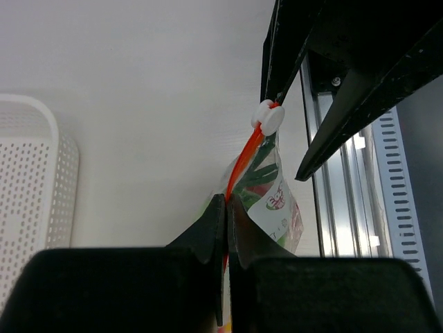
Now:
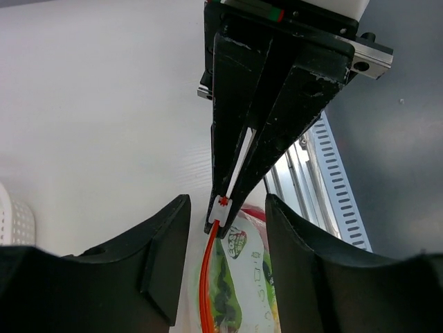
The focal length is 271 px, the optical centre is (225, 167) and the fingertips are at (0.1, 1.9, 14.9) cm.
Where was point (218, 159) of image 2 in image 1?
[274, 72]
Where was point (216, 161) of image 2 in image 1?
[272, 74]
